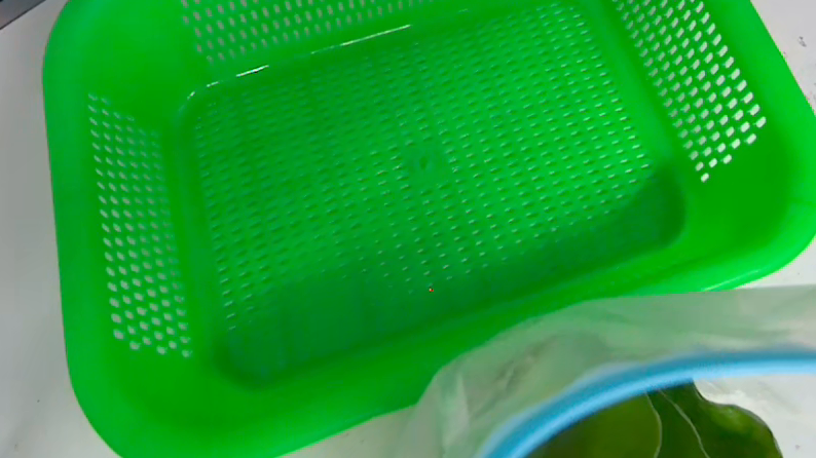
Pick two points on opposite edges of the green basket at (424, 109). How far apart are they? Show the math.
True span ≈ 37.5 cm
Edge pixels: (58, 259), (749, 3)
Apparent span = sqrt((749 - 58)^2 + (259 - 3)^2) = 737 px
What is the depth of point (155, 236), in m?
0.393
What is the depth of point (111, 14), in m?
0.388
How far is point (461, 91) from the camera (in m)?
0.467
